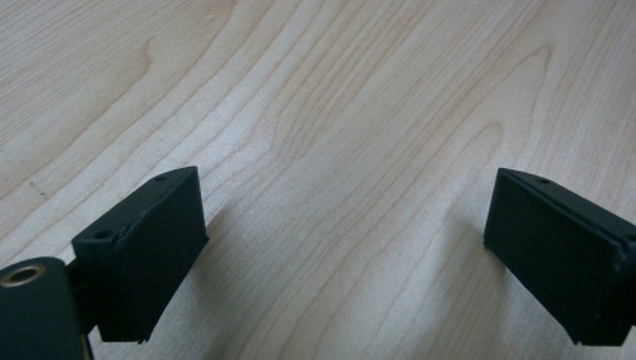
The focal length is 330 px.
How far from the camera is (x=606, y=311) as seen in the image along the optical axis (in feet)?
0.20

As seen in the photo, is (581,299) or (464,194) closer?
(581,299)

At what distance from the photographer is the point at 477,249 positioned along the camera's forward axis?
9.8cm

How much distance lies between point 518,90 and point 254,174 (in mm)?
105

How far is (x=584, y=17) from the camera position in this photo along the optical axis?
0.466ft

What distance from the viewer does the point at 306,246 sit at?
0.10 meters

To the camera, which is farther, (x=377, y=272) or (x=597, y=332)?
(x=377, y=272)

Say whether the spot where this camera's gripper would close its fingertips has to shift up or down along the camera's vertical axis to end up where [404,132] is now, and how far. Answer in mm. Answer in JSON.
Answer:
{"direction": "up", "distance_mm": 24}

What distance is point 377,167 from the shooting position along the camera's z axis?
0.11 m

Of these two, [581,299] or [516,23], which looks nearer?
[581,299]

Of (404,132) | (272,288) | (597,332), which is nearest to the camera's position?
(597,332)

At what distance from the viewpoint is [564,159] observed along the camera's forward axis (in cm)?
11.2

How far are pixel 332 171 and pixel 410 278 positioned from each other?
0.04 metres

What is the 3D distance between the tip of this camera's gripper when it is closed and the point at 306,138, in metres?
0.03

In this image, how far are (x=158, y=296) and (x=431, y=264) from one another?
7.3 cm

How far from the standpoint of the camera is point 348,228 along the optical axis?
101 millimetres

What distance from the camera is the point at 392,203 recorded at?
0.10 m

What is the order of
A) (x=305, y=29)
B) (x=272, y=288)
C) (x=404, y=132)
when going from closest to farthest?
(x=272, y=288)
(x=404, y=132)
(x=305, y=29)

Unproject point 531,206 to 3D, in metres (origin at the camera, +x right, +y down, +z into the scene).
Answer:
(0.050, 0.006, 0.075)

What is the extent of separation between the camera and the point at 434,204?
0.10 metres

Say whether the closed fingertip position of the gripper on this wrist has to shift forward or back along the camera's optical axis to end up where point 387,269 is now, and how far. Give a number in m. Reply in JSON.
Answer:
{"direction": "back", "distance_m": 0.018}

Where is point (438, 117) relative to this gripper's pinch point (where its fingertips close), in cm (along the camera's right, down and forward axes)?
(3.5, -3.0, 0.6)

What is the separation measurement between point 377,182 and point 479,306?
0.153 ft

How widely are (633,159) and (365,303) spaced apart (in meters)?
0.11

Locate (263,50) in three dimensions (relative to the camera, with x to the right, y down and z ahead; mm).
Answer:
(-22, -53, 133)

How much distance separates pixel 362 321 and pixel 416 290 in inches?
0.71

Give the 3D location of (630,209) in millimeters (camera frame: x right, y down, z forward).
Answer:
(101, 9, 104)
